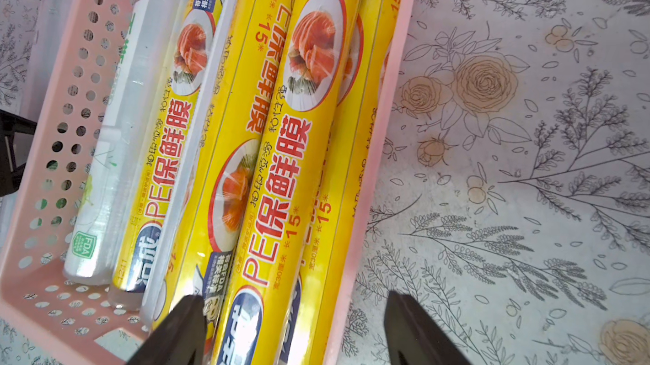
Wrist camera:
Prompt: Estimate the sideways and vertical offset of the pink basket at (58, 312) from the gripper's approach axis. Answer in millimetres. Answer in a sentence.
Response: To center the pink basket at (58, 312) on the tool axis, the gripper moves 176 mm to the left and 122 mm down.

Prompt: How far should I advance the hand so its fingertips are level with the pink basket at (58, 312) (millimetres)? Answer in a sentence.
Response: The axial distance from the jaws to the pink basket at (58, 312) is 88 mm.

